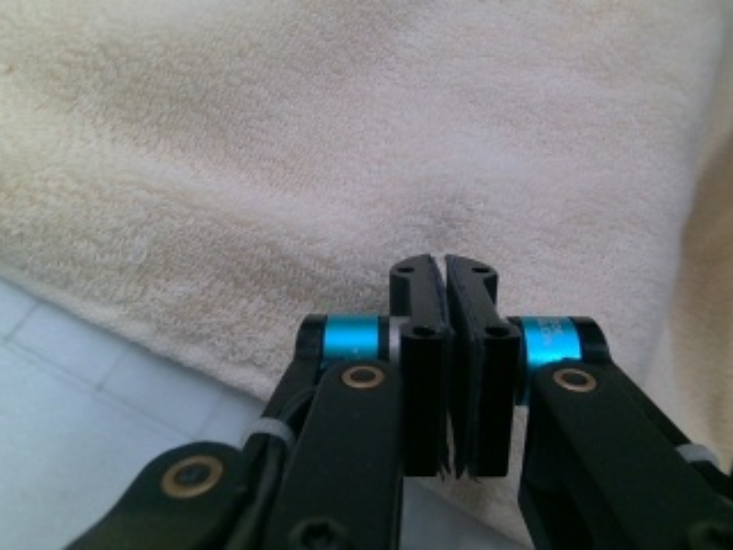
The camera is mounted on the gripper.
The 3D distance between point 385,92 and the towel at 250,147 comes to 0.050 metres.
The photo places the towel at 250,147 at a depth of 0.142 metres.
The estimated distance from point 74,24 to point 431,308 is 0.145 metres.
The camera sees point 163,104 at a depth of 0.142 metres.
